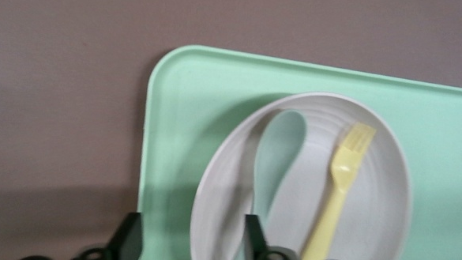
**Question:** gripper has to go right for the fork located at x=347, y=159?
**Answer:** Yes

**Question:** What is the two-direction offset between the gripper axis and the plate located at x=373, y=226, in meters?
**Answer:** Right: 0.149 meters; down: 0.033 meters

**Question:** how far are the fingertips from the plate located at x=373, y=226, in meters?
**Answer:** Roughly 0.180 meters

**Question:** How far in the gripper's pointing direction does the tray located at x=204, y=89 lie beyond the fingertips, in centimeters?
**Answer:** Roughly 7.3 centimeters

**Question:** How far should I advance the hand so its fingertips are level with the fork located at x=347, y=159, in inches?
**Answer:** Roughly 3.6 inches

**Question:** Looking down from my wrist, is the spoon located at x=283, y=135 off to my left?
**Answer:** No

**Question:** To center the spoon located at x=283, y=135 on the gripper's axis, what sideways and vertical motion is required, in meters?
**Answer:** Right: 0.060 meters; up: 0.050 meters

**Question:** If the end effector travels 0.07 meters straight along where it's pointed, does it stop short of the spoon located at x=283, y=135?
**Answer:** No

